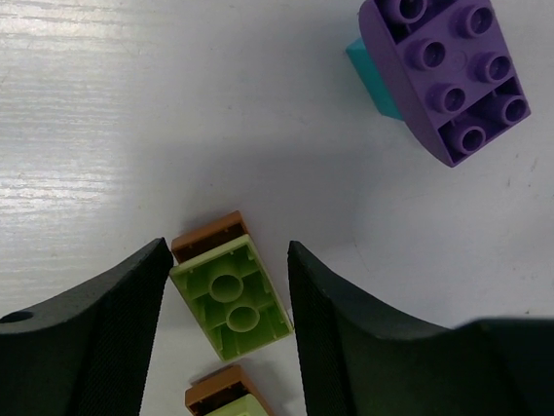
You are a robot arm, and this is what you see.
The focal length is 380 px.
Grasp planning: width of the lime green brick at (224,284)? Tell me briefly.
Something like 0.029 metres.

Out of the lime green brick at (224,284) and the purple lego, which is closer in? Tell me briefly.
The purple lego is closer to the camera.

